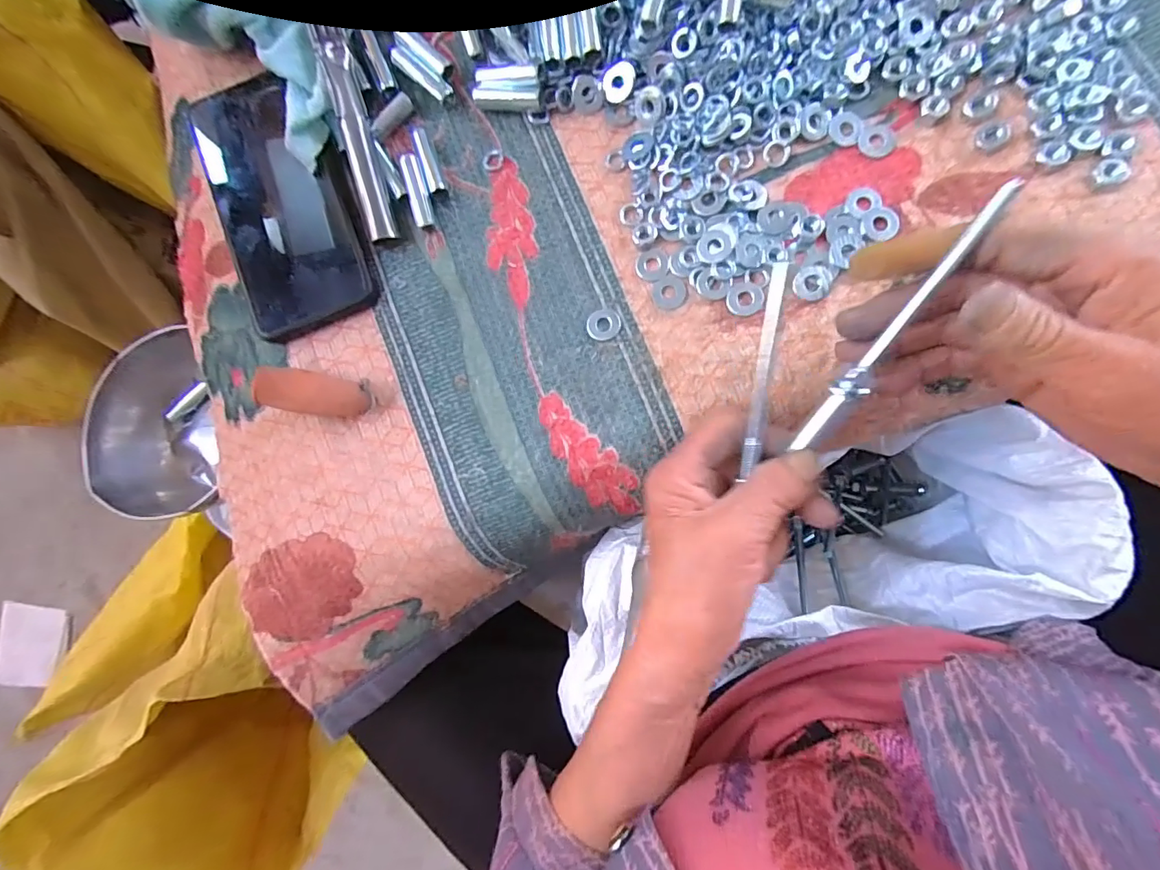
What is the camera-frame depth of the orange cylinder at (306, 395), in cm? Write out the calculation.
Opposite edges: (252, 383), (375, 403)
Real size parallel to the image plane ≈ 7.2 cm
Size in the image = sqrt((375 - 252)^2 + (403 - 383)^2) = 125 px
Focal length ≈ 490 px
Distance = focal length * real size / size in the image = 490 * 7.2 / 125 = 28.2 cm
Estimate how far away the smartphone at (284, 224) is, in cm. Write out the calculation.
Opposite edges: (243, 81), (323, 327)
Real size parallel to the image plane ≈ 15.4 cm
Size in the image = sqrt((323 - 243)^2 + (327 - 81)^2) = 259 px
Distance = focal length * real size / size in the image = 490 * 15.4 / 259 = 29.1 cm
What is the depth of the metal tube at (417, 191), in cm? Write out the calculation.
Opposite edges: (407, 152), (426, 229)
Real size parallel to the image plane ≈ 4.7 cm
Size in the image = sqrt((426 - 407)^2 + (229 - 152)^2) = 79 px
Distance = focal length * real size / size in the image = 490 * 4.7 / 79 = 29.2 cm
